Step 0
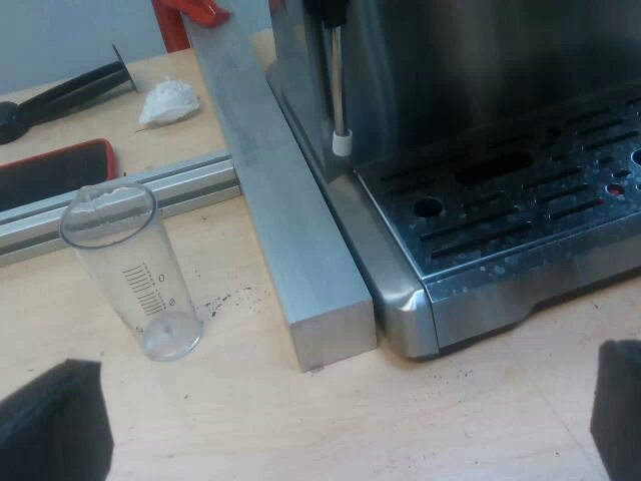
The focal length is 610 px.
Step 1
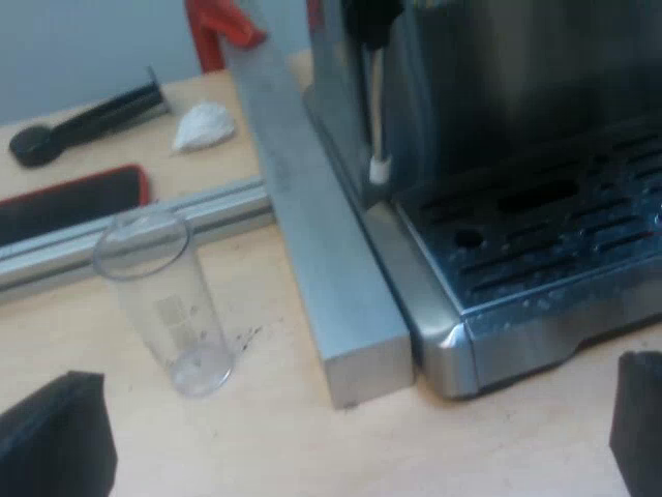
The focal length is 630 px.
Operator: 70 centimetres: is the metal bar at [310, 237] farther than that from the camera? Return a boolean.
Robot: false
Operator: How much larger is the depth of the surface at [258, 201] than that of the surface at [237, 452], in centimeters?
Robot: 11.7 centimetres
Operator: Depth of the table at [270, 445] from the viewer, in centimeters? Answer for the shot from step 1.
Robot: 37.1 centimetres
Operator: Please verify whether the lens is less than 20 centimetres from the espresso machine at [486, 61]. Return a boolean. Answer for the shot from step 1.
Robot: false
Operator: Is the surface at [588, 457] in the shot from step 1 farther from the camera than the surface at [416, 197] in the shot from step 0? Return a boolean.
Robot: false
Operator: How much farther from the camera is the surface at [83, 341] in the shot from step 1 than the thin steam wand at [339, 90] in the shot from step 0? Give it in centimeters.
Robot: 7.3 centimetres
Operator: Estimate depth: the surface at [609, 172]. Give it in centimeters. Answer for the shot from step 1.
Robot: 41.5 centimetres
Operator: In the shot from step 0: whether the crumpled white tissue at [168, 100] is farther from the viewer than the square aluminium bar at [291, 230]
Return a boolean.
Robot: true
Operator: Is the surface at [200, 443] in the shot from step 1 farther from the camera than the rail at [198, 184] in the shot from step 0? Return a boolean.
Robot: false
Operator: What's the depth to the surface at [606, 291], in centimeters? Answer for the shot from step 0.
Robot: 39.9 centimetres
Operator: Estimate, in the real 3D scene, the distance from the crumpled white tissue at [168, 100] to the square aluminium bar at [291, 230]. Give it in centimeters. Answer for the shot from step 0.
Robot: 24.8 centimetres
